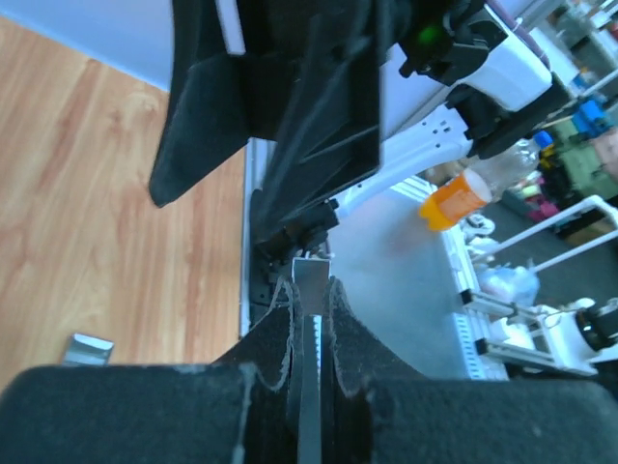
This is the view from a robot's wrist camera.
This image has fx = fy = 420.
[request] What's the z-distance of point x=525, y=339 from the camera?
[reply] Its depth is about 93.9 cm.
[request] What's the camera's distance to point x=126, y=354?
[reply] It's roughly 44.6 cm from the lens.
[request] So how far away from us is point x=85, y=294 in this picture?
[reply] Estimated at 45.3 cm.
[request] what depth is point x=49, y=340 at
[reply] Maybe 41.2 cm.
